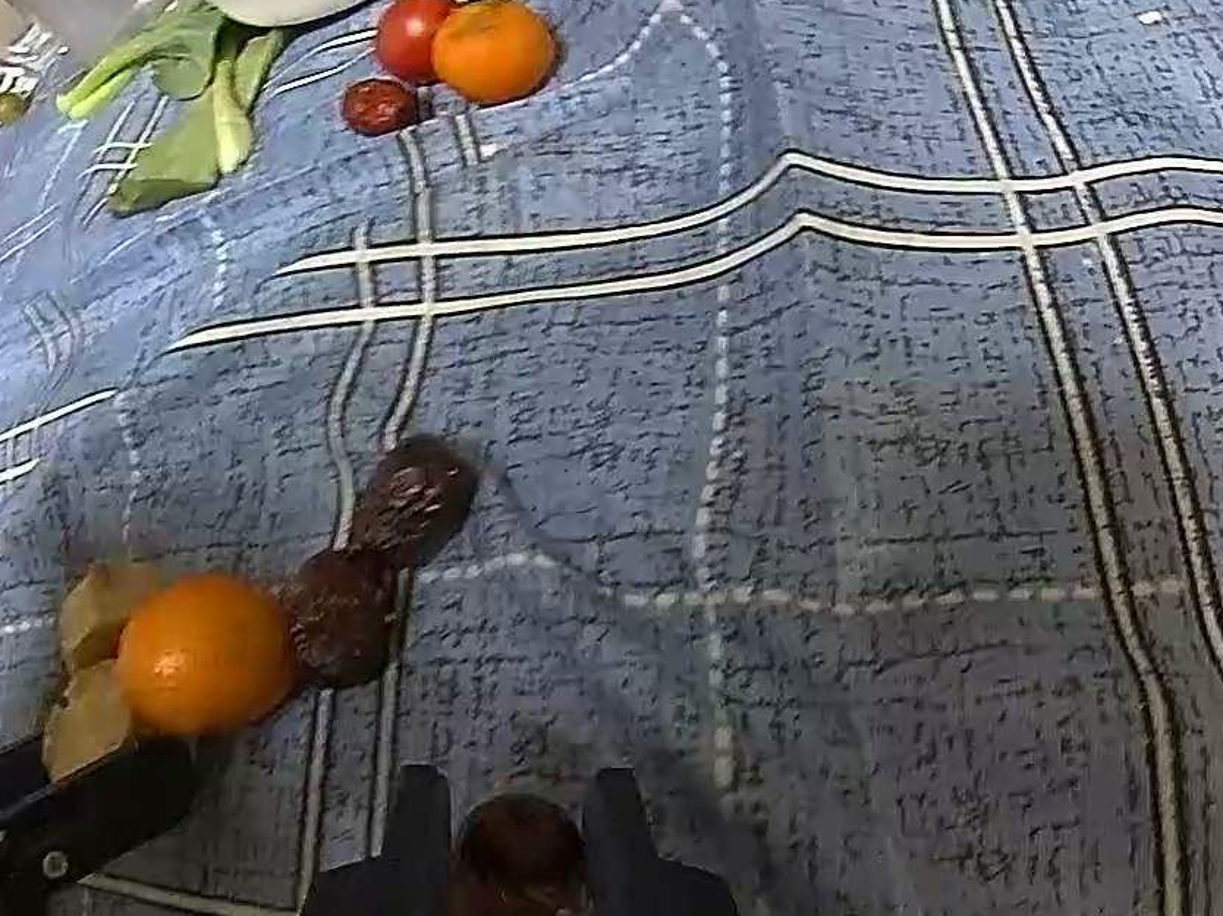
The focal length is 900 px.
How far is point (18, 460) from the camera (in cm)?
26.9
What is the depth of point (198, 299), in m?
0.250
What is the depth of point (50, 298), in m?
0.299
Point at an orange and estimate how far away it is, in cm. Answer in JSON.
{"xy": [204, 648], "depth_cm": 15.7}
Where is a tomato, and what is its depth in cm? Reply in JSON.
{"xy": [408, 27], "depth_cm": 22.6}
